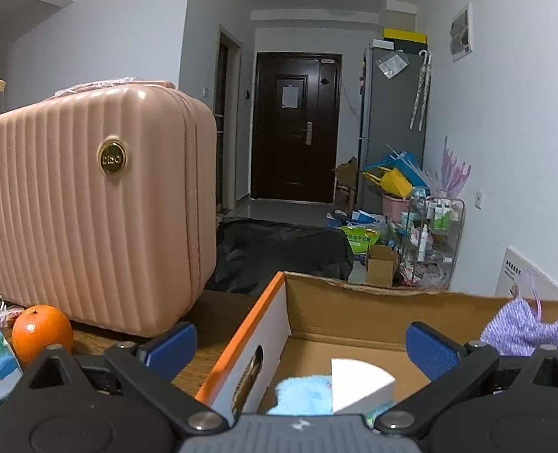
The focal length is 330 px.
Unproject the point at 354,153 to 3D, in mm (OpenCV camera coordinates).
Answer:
(1025, -1010, 4376)

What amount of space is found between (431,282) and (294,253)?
3.728ft

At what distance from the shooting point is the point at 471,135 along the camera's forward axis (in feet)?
5.181

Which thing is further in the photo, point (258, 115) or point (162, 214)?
point (258, 115)

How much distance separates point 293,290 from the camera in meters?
0.300

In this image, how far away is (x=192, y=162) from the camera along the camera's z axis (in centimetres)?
28.5

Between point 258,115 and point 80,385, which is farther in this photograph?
point 258,115

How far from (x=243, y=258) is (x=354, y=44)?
3.974 m

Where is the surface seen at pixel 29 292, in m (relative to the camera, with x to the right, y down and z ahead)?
(-0.283, 0.069, 0.286)

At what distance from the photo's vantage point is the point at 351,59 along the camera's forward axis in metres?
3.986

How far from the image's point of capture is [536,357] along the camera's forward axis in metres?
0.071

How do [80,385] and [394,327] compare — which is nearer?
[80,385]

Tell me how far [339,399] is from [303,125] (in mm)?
4474

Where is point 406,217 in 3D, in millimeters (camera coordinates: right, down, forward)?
(841, -69, 2070)

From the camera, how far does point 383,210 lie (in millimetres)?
2640

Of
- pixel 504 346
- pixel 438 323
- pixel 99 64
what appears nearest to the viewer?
pixel 504 346

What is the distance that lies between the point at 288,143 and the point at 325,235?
3.618 metres

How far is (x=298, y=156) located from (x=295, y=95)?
2.831ft

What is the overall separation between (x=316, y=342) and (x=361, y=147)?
2598 mm

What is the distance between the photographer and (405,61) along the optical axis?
238.5cm

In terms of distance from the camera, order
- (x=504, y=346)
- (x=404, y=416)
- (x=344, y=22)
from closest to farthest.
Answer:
1. (x=404, y=416)
2. (x=504, y=346)
3. (x=344, y=22)

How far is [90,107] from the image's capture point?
0.734 ft

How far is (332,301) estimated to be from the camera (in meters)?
0.294
